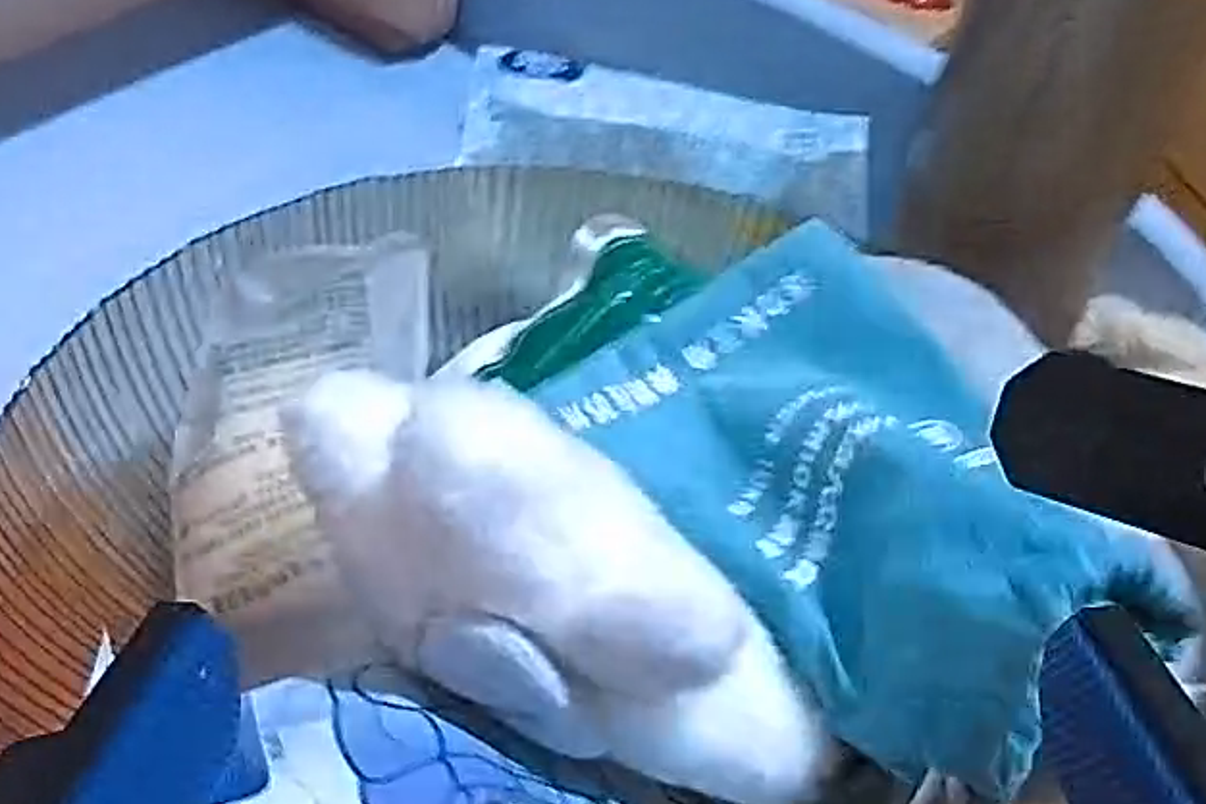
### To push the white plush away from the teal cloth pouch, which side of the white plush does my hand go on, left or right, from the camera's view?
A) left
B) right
B

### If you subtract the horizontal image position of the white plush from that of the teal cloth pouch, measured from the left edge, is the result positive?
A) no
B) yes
B

